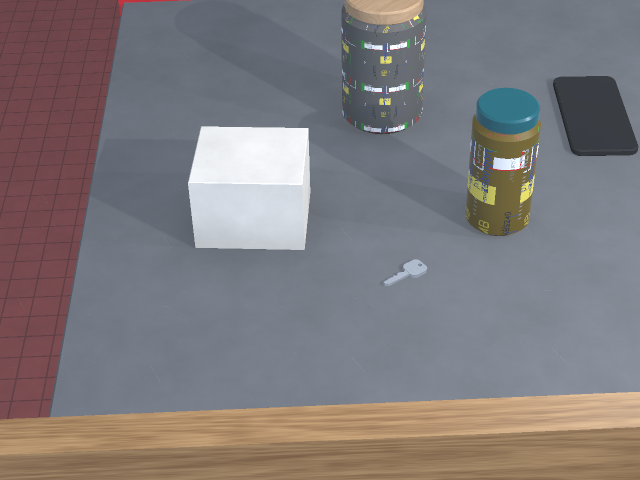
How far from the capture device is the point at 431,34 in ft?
4.622

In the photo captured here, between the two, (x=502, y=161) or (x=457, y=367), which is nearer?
(x=457, y=367)

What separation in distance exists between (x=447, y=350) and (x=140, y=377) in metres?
0.261

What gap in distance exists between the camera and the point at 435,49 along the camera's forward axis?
1.383 meters

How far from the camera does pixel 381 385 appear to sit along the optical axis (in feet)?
3.207

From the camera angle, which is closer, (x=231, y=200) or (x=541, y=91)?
(x=231, y=200)

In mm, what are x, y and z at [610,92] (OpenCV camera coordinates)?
(318, -162, 1291)

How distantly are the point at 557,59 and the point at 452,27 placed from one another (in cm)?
13.8

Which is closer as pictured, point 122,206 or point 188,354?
point 188,354

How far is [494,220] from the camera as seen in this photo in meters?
1.102

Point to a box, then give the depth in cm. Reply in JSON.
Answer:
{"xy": [250, 188], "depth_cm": 106.6}

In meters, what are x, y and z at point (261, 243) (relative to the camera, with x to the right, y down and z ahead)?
(-0.055, 0.003, 1.108)

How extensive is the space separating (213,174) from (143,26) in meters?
0.432

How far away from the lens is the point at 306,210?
44.30 inches

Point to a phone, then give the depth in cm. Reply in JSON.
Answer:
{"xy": [594, 116], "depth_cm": 125.6}

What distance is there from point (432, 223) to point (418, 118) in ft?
0.550

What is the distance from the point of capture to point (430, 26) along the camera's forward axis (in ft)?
4.670

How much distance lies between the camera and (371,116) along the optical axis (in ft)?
4.048

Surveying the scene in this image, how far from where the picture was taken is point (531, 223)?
1135mm
